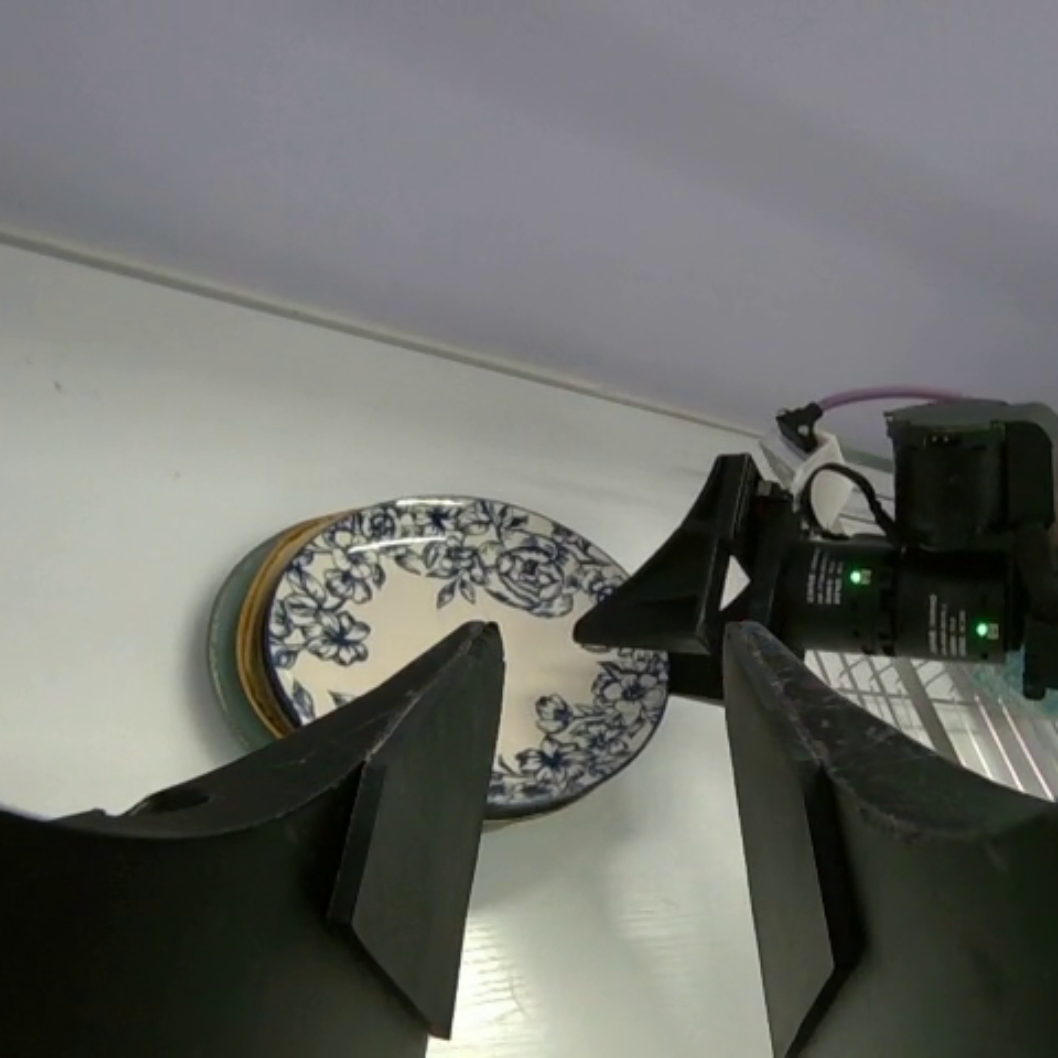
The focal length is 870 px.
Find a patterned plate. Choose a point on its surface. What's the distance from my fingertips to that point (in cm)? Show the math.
Where the fingertips would meet: pixel (609, 635), depth ≈ 14.9 cm
Patterned plate: pixel (404, 571), depth ≈ 50.3 cm
Forward = object depth - fingertip depth = 50.3 - 14.9 = 35.4 cm
Right of the fingertips ≈ -13.4 cm
Down from the fingertips ≈ 0.2 cm
Straight-line distance = sqrt(forward^2 + right^2 + down^2) = sqrt(35.4^2 + (-13.4)^2 + 0.2^2) = 37.9 cm
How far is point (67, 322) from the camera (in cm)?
55.9
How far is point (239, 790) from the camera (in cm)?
7.6
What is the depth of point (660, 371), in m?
0.860
